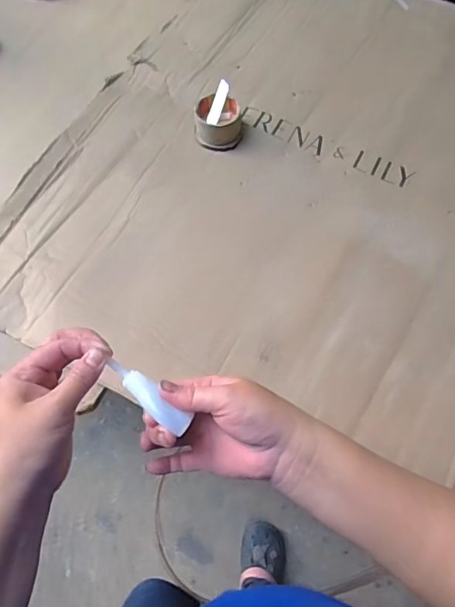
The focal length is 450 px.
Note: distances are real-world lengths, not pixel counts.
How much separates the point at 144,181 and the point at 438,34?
716mm

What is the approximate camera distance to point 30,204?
79.1 cm

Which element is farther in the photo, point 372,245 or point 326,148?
point 326,148

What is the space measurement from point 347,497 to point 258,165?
63.0 cm

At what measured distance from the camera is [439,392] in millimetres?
648

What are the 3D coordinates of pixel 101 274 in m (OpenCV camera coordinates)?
(-0.206, -0.048, 0.740)

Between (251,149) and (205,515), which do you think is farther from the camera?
(205,515)

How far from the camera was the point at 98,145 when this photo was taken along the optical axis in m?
0.836

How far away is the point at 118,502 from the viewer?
1.315 metres

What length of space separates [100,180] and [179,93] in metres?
0.257

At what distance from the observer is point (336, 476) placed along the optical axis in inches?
13.30

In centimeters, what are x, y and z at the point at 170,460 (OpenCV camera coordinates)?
(-4.8, 13.1, 37.8)

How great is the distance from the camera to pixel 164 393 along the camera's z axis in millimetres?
340

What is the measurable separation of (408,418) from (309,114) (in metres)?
0.590

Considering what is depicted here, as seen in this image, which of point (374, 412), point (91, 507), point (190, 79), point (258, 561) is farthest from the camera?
point (91, 507)

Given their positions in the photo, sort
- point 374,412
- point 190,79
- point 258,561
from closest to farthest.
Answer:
point 374,412, point 190,79, point 258,561

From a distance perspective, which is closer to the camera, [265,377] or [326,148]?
[265,377]

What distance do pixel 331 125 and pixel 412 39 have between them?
0.314m

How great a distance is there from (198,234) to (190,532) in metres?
0.913

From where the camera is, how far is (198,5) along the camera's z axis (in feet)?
3.279

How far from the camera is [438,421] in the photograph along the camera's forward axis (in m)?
0.627

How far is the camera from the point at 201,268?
743 millimetres

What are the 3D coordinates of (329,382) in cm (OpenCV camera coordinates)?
(15.1, 11.8, 66.8)
